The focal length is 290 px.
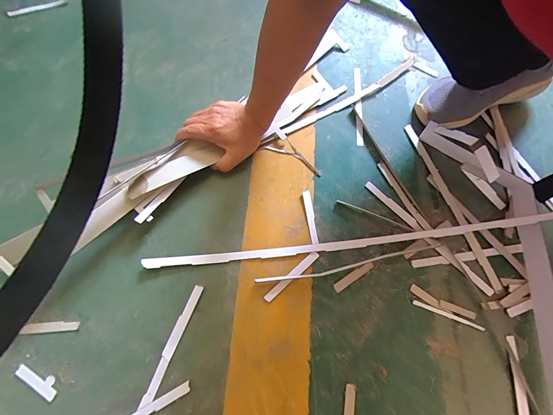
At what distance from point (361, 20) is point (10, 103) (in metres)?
0.677

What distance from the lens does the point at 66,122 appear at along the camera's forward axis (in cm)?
54.8

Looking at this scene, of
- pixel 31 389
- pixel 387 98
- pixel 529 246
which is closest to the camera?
pixel 31 389

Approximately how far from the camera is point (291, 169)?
0.480m

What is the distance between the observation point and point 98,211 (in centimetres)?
40.3

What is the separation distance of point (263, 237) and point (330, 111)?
0.842 feet

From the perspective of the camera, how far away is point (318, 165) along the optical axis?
0.483 m

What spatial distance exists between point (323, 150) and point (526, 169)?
33.7 centimetres

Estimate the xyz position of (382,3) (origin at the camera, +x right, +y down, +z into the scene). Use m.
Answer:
(0.221, -0.426, 0.612)

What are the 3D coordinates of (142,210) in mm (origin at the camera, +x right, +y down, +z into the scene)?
(-190, 5, 418)

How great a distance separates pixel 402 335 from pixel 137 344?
0.349 meters

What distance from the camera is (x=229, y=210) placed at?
1.505 feet

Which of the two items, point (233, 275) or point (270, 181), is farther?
point (270, 181)

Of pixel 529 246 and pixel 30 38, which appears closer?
pixel 529 246

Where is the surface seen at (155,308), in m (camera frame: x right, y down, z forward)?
(-0.165, 0.137, 0.400)

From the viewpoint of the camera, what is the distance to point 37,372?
0.362 m

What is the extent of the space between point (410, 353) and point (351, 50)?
533mm

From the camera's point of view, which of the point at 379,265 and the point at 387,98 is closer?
the point at 379,265

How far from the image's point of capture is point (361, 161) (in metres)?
0.488

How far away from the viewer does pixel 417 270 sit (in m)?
0.421

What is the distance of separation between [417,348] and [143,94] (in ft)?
1.957

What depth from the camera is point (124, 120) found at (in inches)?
19.95

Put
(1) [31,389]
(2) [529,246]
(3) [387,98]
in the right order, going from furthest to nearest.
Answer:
1. (3) [387,98]
2. (2) [529,246]
3. (1) [31,389]
